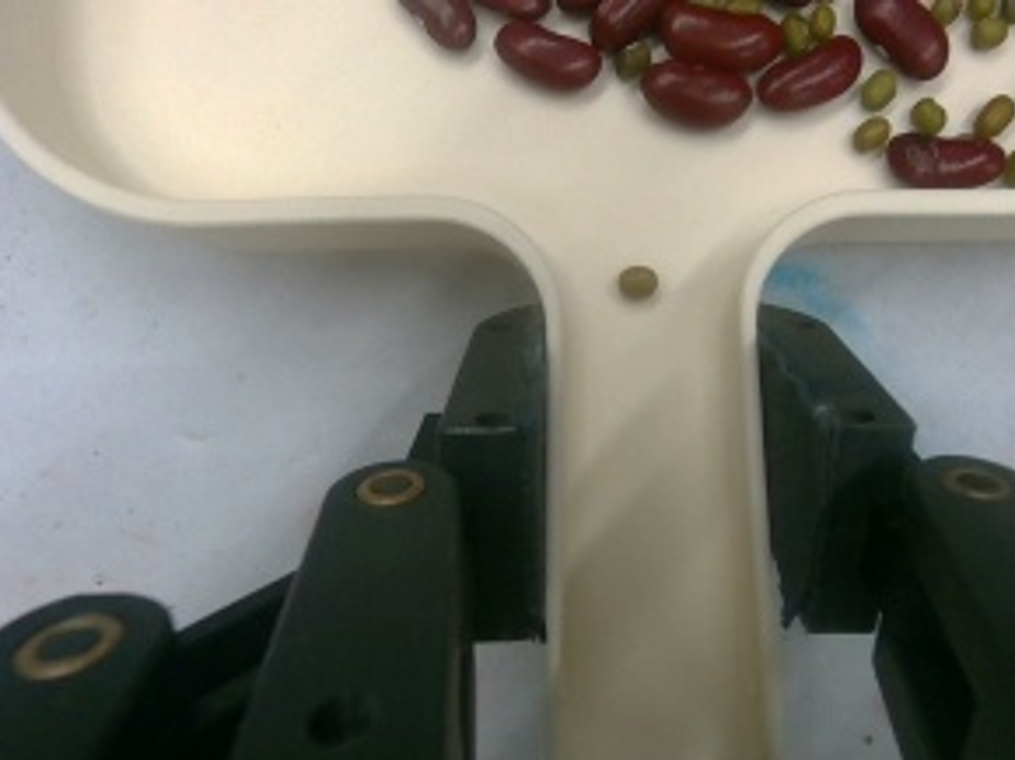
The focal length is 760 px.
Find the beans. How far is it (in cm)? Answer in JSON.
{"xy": [740, 82], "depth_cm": 10.1}
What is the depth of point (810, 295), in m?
0.11
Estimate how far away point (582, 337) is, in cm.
10.0
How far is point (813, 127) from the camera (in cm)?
10.5
